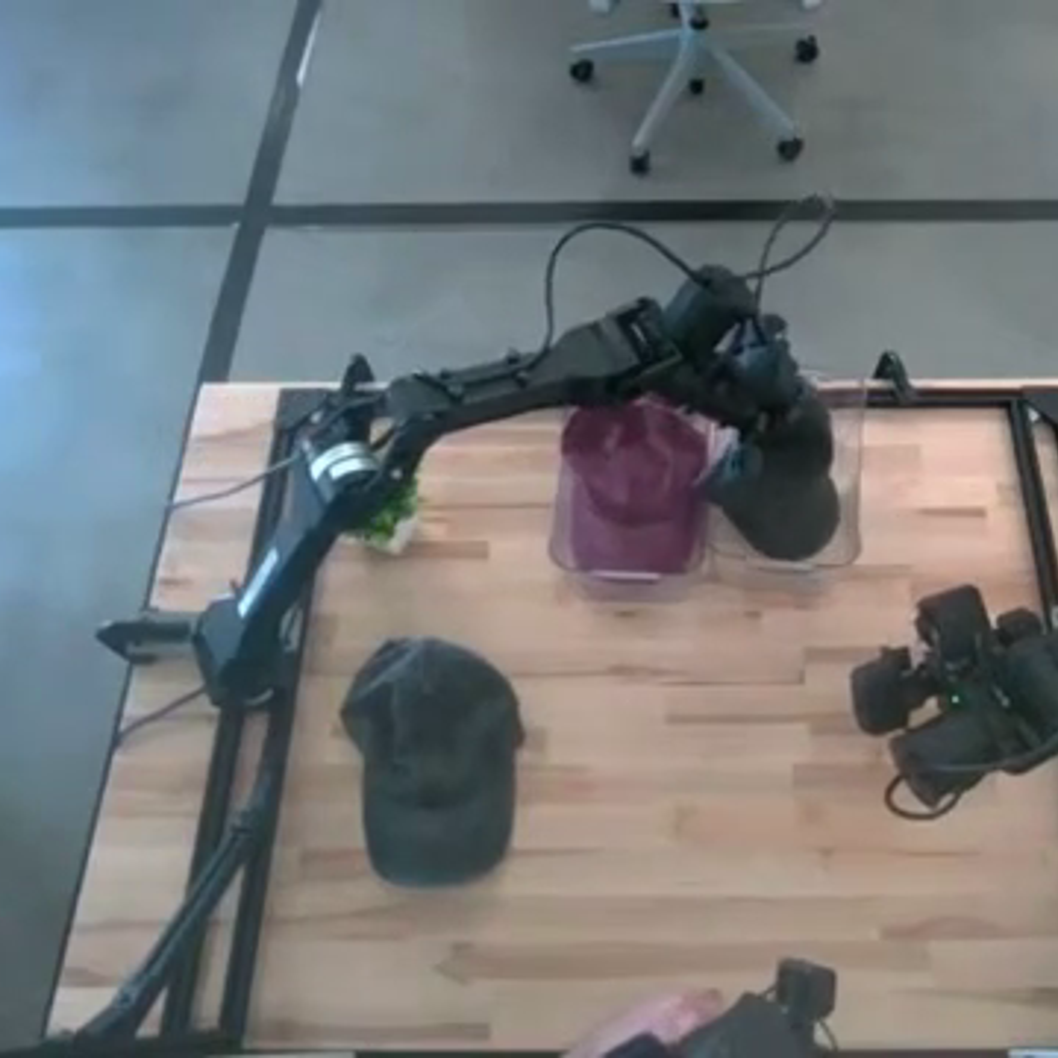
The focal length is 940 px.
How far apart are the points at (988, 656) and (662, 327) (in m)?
0.406
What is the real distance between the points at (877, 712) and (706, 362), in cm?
35.9
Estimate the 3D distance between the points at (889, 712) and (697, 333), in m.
0.377
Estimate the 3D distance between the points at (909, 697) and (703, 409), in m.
0.331
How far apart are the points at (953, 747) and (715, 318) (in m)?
0.411
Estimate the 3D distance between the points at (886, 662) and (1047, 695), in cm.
17.7
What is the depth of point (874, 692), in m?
0.816
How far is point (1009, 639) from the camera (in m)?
0.847
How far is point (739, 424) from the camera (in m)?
0.928
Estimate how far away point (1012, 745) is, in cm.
70.2
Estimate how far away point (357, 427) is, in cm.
81.4
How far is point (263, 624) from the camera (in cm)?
90.1
